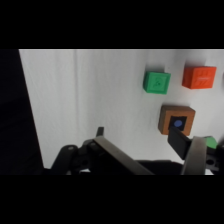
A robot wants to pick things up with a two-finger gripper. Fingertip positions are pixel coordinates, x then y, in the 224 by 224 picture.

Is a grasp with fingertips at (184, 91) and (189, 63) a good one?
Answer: Yes

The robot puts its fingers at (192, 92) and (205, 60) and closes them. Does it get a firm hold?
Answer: Yes

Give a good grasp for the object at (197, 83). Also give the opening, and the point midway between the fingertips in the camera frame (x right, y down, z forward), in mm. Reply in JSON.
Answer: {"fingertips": [[194, 63], [196, 90]], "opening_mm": 76, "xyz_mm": [234, -101, 341]}

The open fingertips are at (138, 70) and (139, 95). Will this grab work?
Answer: No

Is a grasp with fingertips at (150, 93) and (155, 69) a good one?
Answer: Yes

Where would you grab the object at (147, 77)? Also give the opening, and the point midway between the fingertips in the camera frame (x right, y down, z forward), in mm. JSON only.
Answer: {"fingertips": [[153, 94], [157, 69]], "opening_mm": 71, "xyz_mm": [126, -92, 356]}

